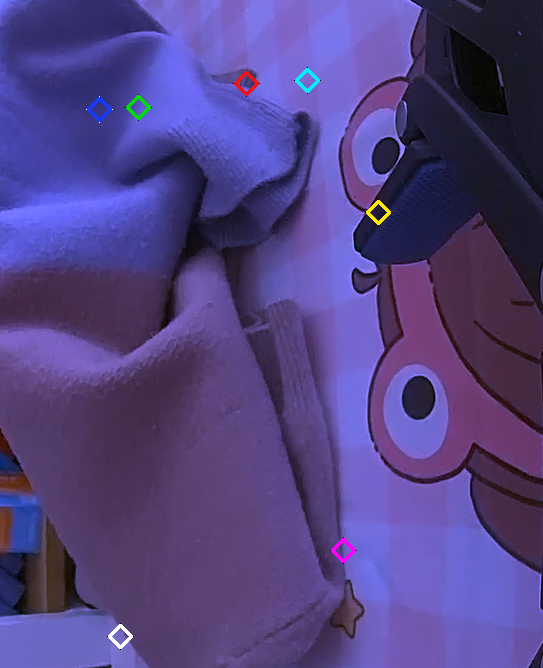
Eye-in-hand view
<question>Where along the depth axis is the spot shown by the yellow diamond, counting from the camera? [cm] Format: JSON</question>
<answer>{"result_cm": 12.9}</answer>
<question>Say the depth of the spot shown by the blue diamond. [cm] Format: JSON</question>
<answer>{"result_cm": 31.2}</answer>
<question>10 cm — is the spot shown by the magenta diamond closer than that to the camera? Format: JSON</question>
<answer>{"result": false}</answer>
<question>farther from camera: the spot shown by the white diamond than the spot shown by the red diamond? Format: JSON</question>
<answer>{"result": true}</answer>
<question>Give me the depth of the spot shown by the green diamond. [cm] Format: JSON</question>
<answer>{"result_cm": 30.6}</answer>
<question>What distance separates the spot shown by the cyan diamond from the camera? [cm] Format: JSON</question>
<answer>{"result_cm": 27.9}</answer>
